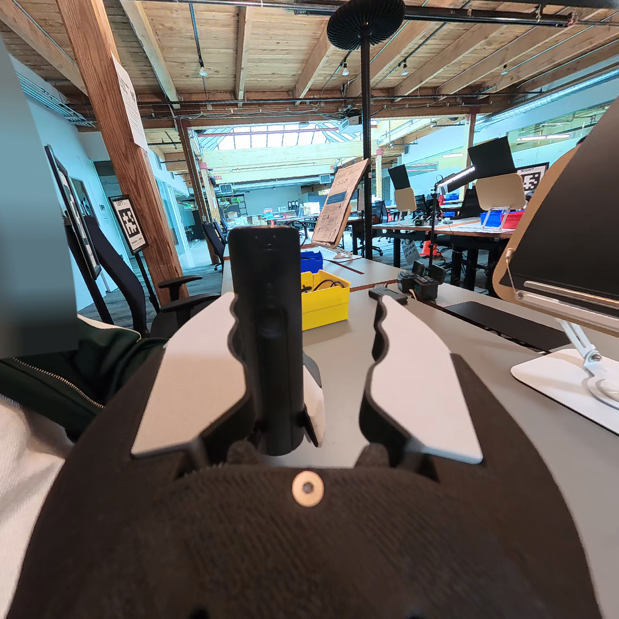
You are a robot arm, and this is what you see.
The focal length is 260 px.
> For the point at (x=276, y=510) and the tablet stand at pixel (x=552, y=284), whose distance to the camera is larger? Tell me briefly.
I think the tablet stand at pixel (x=552, y=284).
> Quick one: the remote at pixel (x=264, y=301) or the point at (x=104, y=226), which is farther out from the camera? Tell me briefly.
The point at (x=104, y=226) sits farther back.
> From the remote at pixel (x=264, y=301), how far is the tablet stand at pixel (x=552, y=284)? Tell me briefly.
Straight line: 39.2 cm.
